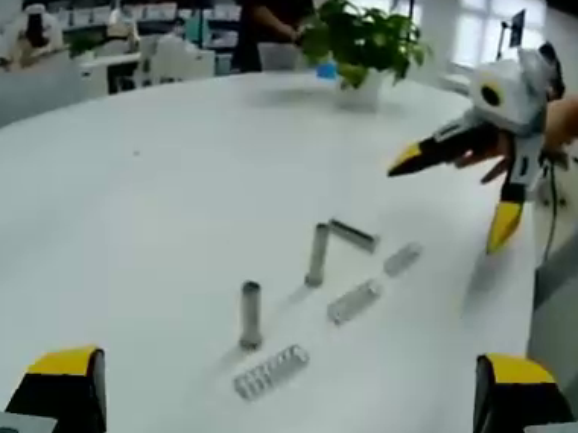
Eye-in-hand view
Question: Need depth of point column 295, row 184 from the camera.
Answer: 0.437 metres

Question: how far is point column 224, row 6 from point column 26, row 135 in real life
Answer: 4.445 metres

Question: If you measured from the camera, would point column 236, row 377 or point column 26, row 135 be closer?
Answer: Point column 236, row 377

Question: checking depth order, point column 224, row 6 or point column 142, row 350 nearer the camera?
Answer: Point column 142, row 350

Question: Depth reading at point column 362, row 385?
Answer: 0.193 metres

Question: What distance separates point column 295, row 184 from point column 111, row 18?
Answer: 4.387 metres

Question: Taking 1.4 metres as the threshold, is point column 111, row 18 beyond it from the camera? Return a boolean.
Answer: True

